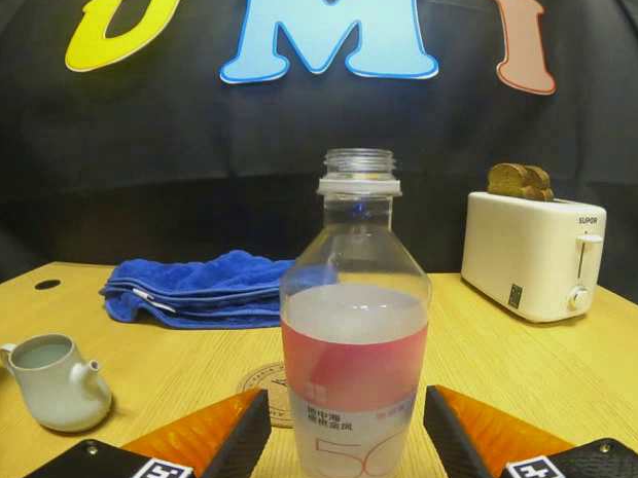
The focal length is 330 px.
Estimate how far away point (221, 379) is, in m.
0.255
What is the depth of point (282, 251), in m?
0.543
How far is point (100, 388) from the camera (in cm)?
17.1
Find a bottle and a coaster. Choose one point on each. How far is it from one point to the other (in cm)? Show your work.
Bottle: pixel (356, 287), depth ~ 10.6 cm
Coaster: pixel (269, 376), depth ~ 25.8 cm
Gap in the image plane ~ 12.6 cm
Depth gap = 25.8 - 10.6 = 15.2 cm
Distance = sqrt(gap in the image plane**2 + depth gap**2) = sqrt(12.6**2 + 15.2**2) = 19.7 cm
